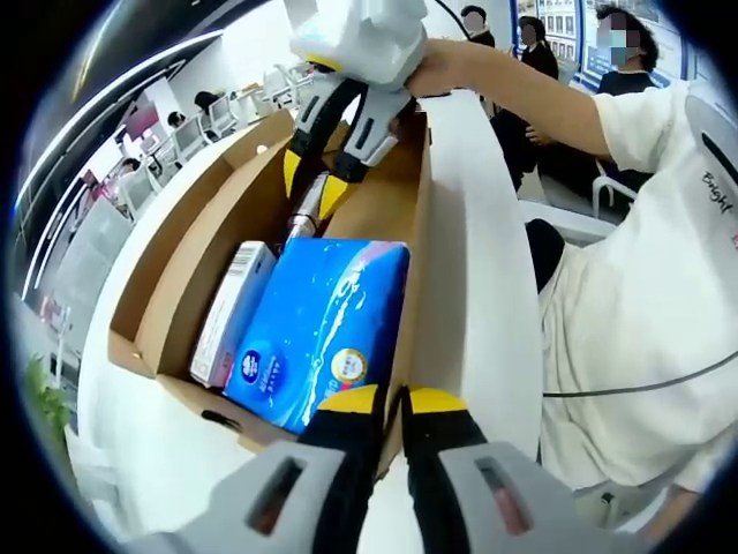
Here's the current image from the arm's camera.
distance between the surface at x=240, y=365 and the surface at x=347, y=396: 9 cm
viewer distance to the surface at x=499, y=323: 18 cm
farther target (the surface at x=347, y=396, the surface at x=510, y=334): the surface at x=510, y=334
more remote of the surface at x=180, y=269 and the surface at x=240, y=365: the surface at x=180, y=269
